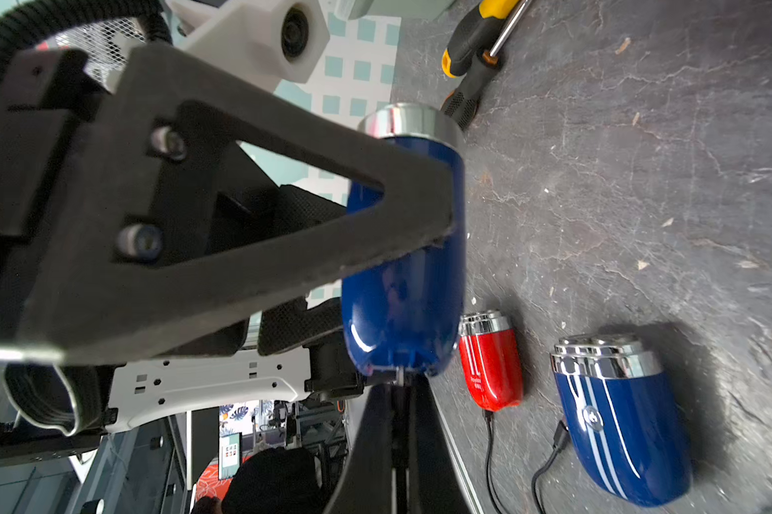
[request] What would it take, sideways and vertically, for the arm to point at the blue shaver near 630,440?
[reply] 4.3 inches to the right, 2.7 inches down
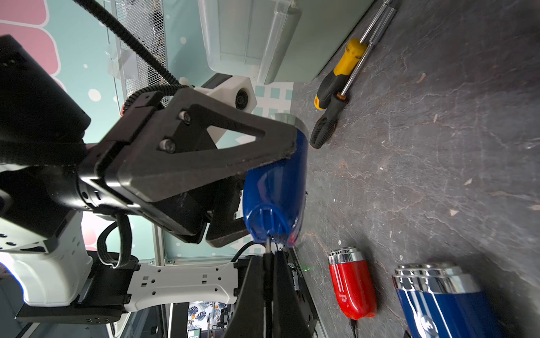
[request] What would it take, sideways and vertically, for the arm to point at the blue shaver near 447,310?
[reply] 4.6 inches to the right, 1.8 inches down
